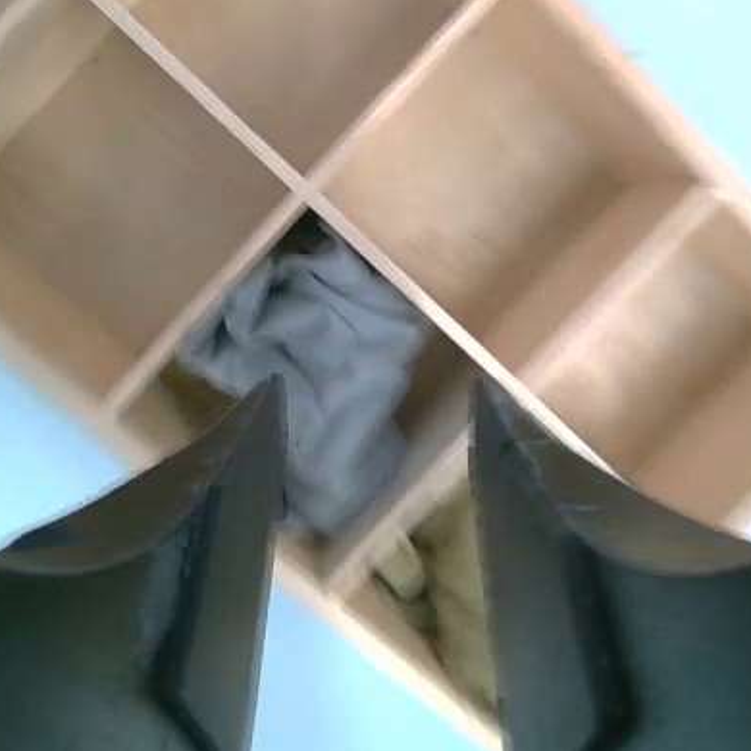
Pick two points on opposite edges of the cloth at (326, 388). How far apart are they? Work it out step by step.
Actual size ≈ 6.7 cm
Opposite edges: (231, 292), (399, 461)
Apparent size = √((399 - 231)² + (461 - 292)²) = 238 px
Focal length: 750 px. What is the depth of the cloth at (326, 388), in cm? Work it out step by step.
Depth = focal length · actual size / apparent size = 750 · 6.7 / 238 = 21.1 cm
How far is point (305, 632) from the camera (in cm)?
25.1
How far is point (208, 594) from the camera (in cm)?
8.4
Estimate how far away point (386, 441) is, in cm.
21.1
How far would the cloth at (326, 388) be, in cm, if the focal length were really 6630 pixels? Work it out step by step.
Depth = focal length · actual size / apparent size = 6630 · 6.7 / 238 = 186.6 cm
